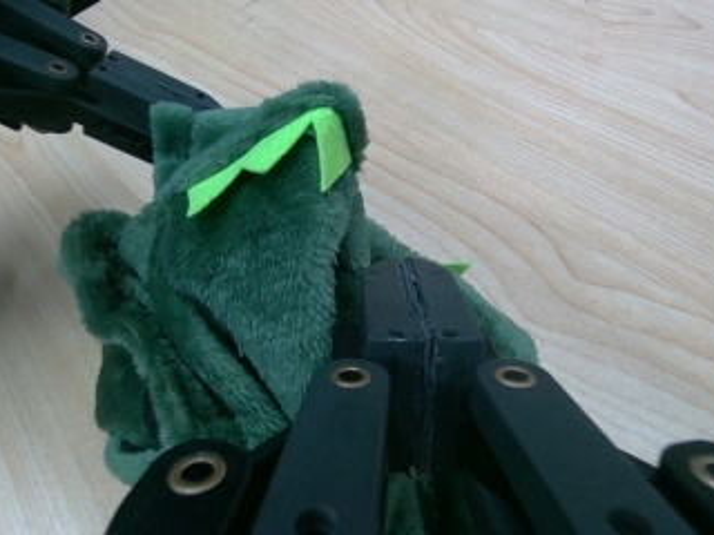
**Question:** Determine the distance from pixel (34, 299) to pixel (295, 203). (in cm)
**Answer:** Roughly 19.8 centimetres.

**Question:** Determine the distance from pixel (25, 391) to pixel (654, 221). (in cm)
**Answer:** Roughly 26.1 centimetres.

**Question:** Determine the distance from pixel (657, 348) to pixel (599, 34). (in cm)
**Answer:** Roughly 17.8 centimetres.

**Question:** Guess how far pixel (657, 348) is from the lens. (in cm)
**Answer:** Somewhere near 15.6 centimetres.

**Question:** how much deeper in the frame is pixel (25, 391) than pixel (382, 288)
(in cm)
**Answer:** About 10.6 centimetres further away.

**Question:** I want the one farther from the camera, pixel (599, 34) or pixel (654, 221).
**Answer:** pixel (599, 34)

**Question:** Could you estimate how far pixel (295, 203) is from the camera in cm?
**Answer:** Roughly 9.6 centimetres from the viewpoint.

**Question:** What's the range from the camera to pixel (34, 299) in cm?
**Answer:** It's 23.1 centimetres away.

